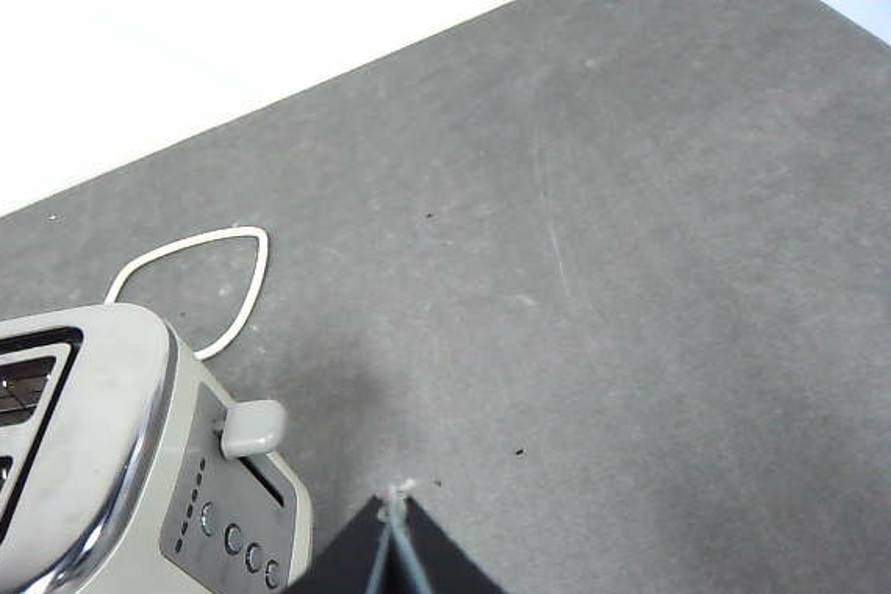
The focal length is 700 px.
farther from lens, the toaster or the button:
the button
grip width for the button:
2.9 centimetres
